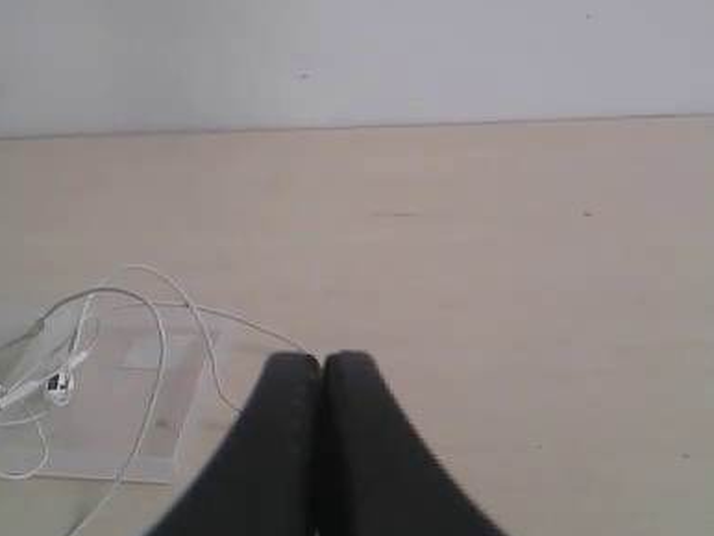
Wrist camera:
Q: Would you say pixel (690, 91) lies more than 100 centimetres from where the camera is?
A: no
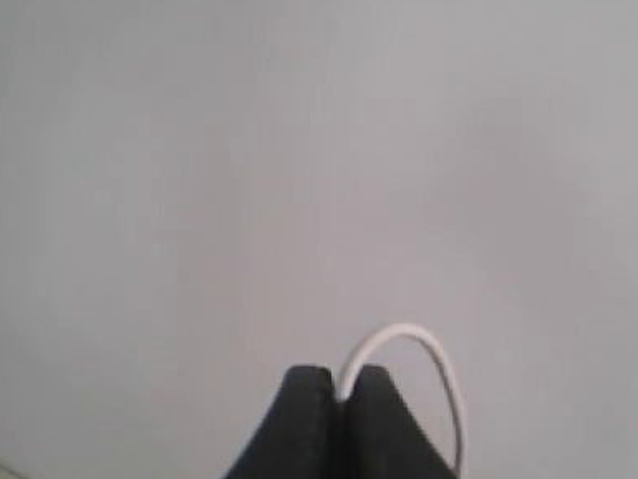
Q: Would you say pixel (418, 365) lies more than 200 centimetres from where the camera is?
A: no
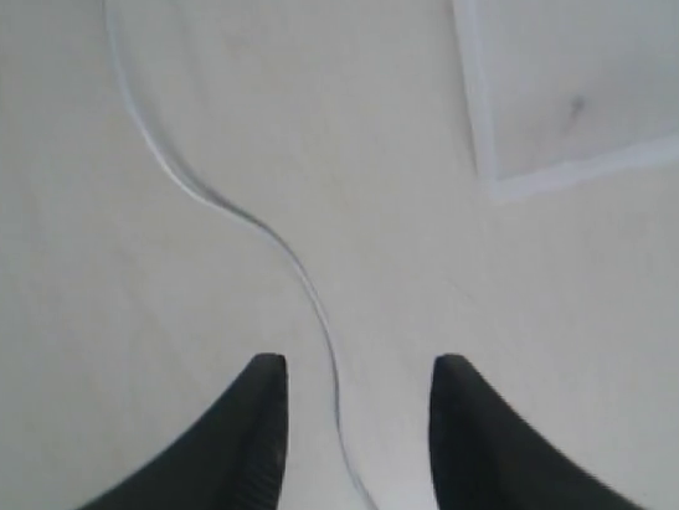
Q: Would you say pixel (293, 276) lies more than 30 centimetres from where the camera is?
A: no
